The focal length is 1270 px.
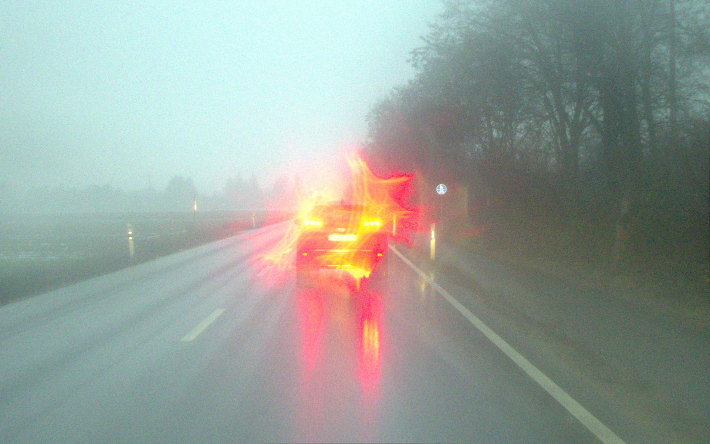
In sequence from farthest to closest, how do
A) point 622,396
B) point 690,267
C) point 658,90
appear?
point 658,90 → point 690,267 → point 622,396

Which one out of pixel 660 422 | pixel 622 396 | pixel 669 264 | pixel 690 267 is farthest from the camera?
pixel 669 264

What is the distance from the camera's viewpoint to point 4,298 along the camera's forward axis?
21811 mm

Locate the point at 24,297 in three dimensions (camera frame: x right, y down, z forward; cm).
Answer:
(-588, 142, 2272)

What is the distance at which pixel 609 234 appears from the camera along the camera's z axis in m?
29.4

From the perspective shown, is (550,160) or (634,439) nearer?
(634,439)

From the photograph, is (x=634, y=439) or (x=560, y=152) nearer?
(x=634, y=439)

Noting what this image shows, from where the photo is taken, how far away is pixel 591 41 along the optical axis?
4420cm

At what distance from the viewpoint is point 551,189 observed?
1593 inches

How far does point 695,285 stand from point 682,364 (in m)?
8.61

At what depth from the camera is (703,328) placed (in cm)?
1813

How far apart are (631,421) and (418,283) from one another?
1375 cm

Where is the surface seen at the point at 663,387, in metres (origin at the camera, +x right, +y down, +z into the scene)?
(2.88, 1.56, 11.72)

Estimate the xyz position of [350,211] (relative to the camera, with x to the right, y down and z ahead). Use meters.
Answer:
(-0.04, -0.12, 23.16)

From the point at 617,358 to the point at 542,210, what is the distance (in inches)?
1080

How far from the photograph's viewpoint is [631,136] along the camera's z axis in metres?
47.4

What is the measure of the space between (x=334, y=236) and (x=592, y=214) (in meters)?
14.1

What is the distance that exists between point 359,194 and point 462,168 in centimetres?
5359

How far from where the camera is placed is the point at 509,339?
14128mm

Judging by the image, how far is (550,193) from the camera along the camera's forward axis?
4204 centimetres

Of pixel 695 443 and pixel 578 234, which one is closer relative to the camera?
pixel 695 443

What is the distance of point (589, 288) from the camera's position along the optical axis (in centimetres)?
2737

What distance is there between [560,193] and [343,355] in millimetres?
18826
